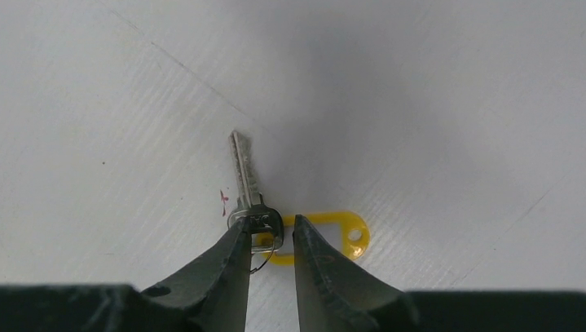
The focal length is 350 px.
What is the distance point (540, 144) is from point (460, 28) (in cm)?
5.6

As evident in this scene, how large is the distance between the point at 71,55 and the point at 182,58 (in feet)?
0.159

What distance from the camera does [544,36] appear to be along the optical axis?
0.452 ft

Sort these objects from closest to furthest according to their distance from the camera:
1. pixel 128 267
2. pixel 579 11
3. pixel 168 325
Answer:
pixel 168 325, pixel 579 11, pixel 128 267

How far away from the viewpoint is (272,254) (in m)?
0.151

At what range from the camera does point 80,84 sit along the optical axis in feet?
0.482

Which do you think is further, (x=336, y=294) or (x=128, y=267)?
(x=128, y=267)

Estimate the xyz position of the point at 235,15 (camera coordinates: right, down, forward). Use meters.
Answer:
(-0.023, -0.060, 0.141)

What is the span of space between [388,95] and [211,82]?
0.072m

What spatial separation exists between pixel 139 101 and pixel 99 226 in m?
0.061

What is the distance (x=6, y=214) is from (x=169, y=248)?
3.15 inches

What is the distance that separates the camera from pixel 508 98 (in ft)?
0.464

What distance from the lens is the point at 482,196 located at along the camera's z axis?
14.7 cm

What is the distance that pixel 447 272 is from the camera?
0.152 metres

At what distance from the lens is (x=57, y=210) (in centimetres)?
15.6

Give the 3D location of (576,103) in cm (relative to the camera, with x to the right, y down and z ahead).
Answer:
(10.9, -2.4, 14.1)

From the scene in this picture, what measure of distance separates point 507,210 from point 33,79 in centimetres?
20.9

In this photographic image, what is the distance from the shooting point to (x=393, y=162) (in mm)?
147

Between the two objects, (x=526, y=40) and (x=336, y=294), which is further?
(x=526, y=40)

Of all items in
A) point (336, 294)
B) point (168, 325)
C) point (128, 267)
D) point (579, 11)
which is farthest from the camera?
point (128, 267)

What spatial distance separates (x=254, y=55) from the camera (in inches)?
5.61

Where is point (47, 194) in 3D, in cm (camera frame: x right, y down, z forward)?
(-11.3, 1.3, 15.5)
